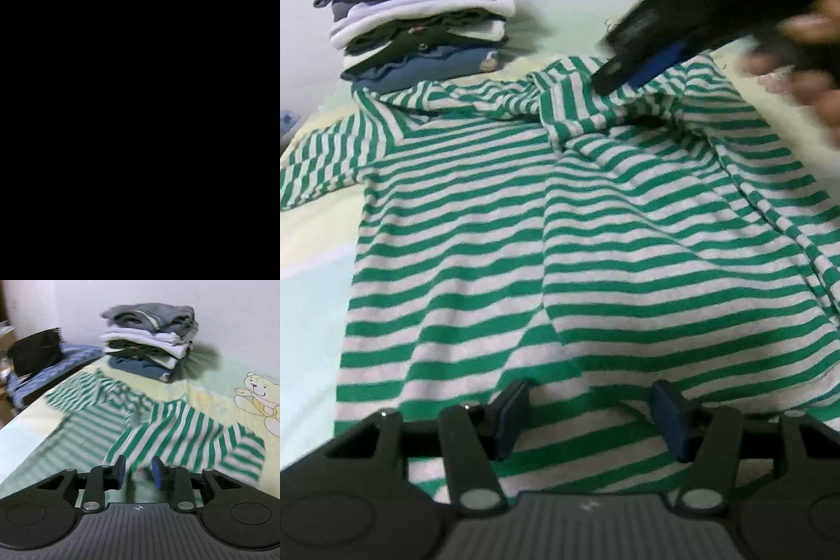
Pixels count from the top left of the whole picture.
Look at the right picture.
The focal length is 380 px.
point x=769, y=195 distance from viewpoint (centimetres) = 23.2
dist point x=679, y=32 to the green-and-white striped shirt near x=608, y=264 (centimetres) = 12.2
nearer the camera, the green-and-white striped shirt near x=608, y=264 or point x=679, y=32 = point x=679, y=32
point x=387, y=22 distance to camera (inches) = 13.3
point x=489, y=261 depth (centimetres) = 21.5
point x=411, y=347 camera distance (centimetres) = 18.0
